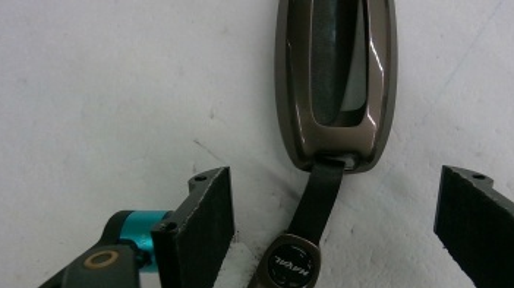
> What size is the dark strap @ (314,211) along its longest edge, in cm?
2.8 cm.
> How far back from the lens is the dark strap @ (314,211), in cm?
10.8 cm.
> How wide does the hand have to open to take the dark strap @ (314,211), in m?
0.010 m.
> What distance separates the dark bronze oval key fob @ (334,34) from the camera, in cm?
10.6 cm.
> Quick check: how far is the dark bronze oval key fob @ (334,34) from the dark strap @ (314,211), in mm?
60 mm.
